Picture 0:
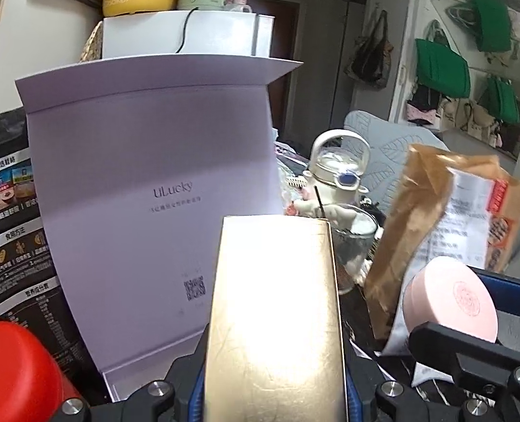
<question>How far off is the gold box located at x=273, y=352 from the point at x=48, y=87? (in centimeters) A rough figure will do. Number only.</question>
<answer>21</answer>
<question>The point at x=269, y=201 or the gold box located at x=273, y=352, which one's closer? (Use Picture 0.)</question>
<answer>gold box located at x=273, y=352</answer>
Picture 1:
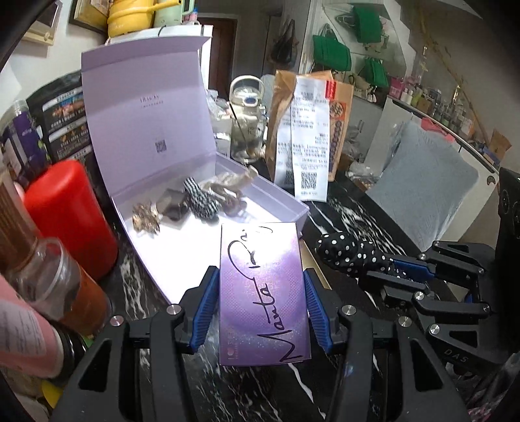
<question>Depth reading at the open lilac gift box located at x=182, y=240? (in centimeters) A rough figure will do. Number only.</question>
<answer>28</answer>
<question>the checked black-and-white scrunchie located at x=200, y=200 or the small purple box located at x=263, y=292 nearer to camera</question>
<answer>small purple box</answer>
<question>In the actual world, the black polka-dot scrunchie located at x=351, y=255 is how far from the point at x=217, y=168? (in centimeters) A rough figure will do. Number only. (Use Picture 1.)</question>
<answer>33</answer>
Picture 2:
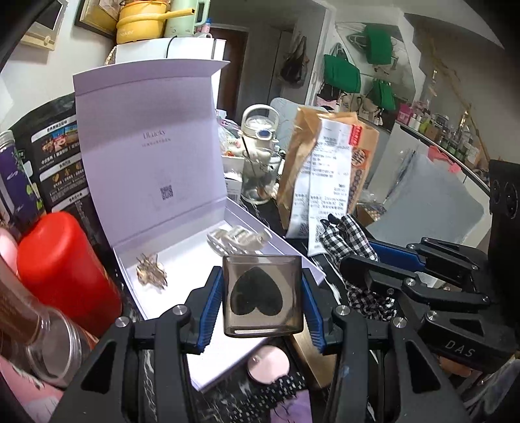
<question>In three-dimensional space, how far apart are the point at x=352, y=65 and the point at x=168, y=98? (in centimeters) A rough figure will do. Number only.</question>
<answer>205</answer>
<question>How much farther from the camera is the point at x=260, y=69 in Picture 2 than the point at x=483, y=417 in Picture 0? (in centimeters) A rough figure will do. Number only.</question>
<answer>256</answer>
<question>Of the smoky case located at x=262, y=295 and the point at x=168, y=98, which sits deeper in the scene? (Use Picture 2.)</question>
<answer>point at x=168, y=98</answer>
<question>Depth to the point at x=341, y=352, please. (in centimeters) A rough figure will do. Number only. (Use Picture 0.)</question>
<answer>9</answer>
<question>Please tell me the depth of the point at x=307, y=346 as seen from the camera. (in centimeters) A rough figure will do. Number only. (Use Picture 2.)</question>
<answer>20</answer>
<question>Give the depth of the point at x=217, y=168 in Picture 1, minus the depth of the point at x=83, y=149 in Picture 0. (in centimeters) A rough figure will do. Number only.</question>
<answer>20</answer>
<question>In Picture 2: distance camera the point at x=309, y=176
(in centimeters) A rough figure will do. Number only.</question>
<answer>33</answer>
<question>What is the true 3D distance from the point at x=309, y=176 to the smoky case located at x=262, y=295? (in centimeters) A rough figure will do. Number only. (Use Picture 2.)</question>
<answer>28</answer>
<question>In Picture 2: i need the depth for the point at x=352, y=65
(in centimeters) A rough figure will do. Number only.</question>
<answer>136</answer>
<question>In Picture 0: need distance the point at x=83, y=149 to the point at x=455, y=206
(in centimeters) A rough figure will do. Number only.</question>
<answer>35</answer>
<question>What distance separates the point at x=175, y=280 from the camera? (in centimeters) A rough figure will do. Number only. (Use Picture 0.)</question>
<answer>25</answer>
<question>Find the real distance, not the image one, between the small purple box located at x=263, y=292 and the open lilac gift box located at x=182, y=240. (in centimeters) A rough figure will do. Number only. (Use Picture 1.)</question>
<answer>21</answer>
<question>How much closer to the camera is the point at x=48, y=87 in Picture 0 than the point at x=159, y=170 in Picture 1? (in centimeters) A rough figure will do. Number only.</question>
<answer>16</answer>
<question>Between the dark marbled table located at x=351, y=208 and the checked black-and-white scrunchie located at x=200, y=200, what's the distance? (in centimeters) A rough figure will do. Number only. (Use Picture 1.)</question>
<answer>31</answer>
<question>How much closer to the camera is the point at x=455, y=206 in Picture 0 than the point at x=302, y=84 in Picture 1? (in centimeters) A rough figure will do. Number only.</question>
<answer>4</answer>
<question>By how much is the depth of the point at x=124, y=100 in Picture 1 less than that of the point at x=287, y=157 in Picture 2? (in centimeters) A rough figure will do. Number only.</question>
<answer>16</answer>
